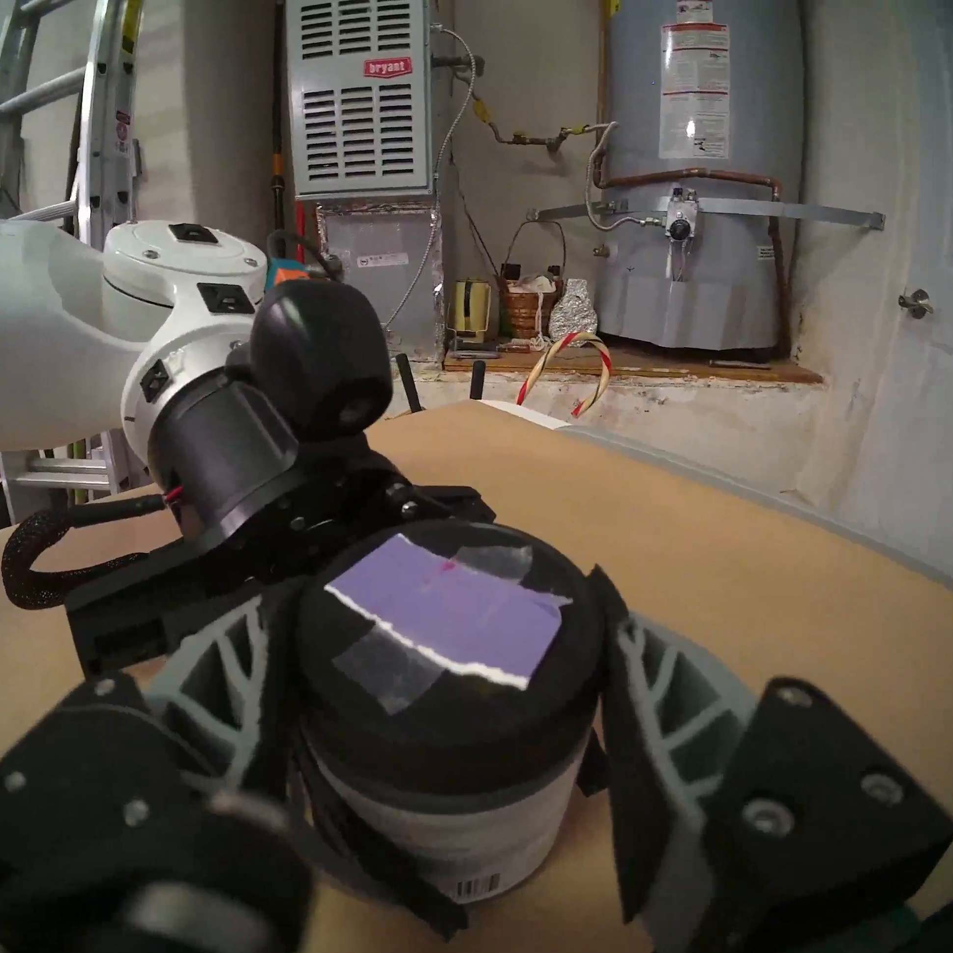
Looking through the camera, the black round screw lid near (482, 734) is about seven centimetres away.
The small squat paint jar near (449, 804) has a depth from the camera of eight centimetres.
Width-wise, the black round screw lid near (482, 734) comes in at six centimetres.
